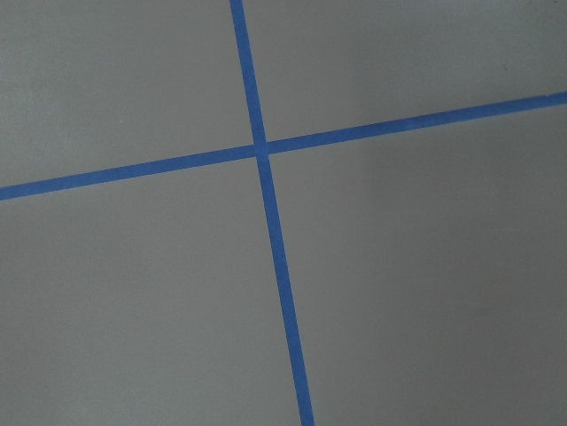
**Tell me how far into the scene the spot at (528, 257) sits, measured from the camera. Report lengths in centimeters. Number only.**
32.2

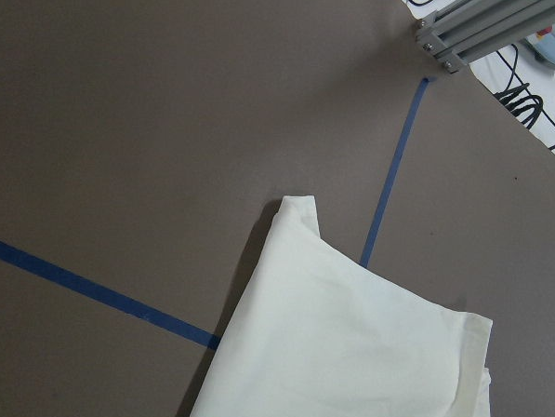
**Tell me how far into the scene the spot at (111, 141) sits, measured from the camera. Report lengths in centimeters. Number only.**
30.5

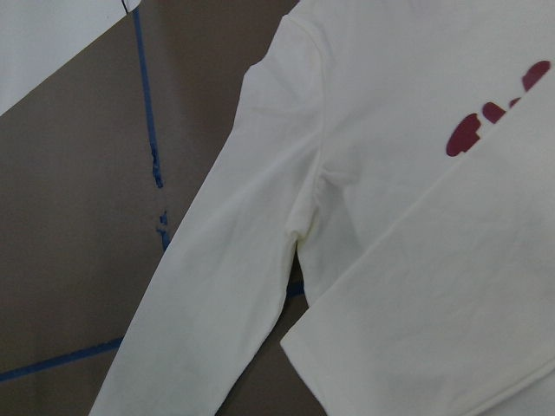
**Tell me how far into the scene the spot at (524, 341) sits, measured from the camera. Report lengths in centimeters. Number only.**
24.4

